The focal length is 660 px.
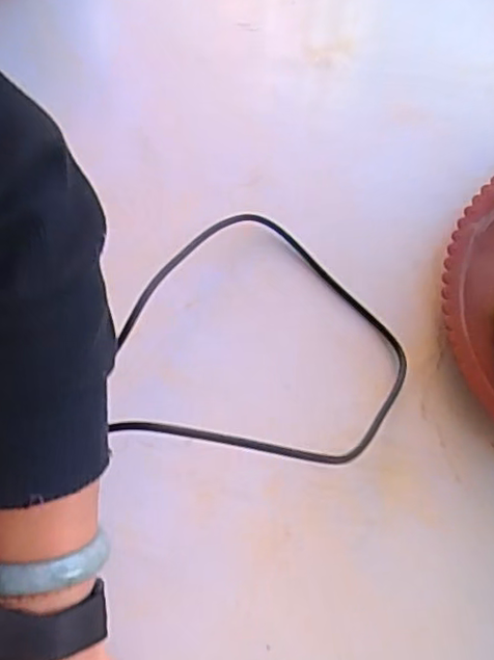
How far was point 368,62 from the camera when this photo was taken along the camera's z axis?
514 mm

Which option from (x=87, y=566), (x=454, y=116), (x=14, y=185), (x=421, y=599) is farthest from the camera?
(x=454, y=116)

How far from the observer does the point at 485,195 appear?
1.567ft

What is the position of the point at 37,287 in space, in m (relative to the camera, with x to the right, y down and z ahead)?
(-0.074, -0.014, 0.233)

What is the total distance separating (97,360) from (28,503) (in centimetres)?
6.2

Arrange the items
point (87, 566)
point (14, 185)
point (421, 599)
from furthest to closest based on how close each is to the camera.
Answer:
point (421, 599)
point (87, 566)
point (14, 185)

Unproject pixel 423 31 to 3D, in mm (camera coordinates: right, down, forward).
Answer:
(135, -228, 520)

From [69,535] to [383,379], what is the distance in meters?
0.261

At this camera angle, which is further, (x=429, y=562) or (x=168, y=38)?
(x=168, y=38)

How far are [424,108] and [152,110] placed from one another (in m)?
0.204

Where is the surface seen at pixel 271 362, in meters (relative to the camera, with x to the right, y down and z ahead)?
(0.017, 0.024, 0.465)

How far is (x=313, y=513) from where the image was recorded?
0.426 m

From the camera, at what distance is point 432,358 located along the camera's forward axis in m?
0.466

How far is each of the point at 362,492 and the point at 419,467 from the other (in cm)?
4.3

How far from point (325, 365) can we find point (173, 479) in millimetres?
131

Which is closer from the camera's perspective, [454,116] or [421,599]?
[421,599]

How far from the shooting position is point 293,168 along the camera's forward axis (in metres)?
0.502

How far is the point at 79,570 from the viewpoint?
0.274 meters

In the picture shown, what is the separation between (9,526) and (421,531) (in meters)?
0.274

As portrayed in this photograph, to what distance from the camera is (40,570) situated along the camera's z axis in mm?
265

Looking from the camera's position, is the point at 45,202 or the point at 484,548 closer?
the point at 45,202

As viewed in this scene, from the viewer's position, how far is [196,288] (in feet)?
1.542

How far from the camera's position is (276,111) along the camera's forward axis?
502 millimetres
